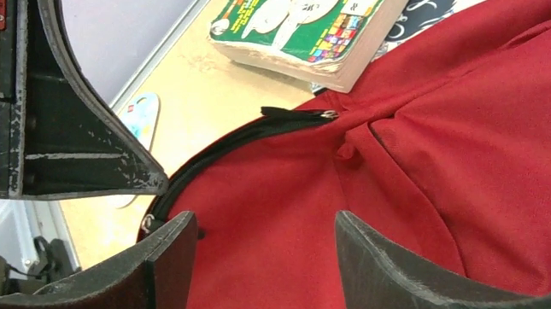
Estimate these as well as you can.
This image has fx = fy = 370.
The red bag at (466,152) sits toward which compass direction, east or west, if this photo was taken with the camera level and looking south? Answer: west
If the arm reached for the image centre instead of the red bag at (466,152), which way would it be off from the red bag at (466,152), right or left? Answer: left
